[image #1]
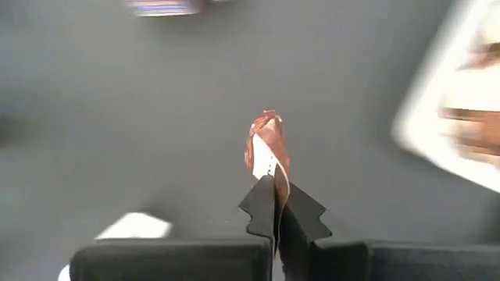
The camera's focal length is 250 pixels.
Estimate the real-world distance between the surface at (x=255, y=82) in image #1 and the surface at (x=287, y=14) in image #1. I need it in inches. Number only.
3.2
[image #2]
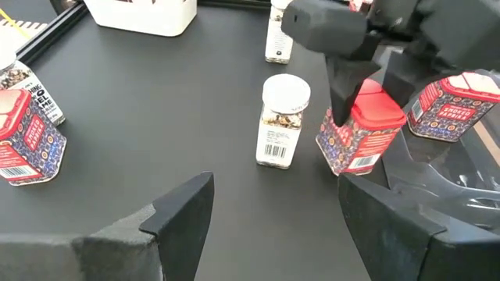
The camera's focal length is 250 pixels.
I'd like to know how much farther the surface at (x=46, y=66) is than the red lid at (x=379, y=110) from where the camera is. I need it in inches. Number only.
7.2
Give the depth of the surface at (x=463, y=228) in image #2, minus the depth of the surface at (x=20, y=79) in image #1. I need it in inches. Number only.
-9.8
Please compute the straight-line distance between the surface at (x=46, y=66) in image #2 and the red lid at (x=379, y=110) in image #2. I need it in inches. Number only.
19.4
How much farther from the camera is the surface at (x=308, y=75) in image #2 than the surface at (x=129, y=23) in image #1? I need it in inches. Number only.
5.6
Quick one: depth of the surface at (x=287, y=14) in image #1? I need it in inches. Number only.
10.9
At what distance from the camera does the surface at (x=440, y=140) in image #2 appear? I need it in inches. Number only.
13.7
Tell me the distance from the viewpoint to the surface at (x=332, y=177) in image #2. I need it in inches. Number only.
12.1
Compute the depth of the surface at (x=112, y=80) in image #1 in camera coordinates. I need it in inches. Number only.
11.8
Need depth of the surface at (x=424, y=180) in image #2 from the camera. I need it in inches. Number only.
12.2
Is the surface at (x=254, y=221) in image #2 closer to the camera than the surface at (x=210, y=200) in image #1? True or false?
true
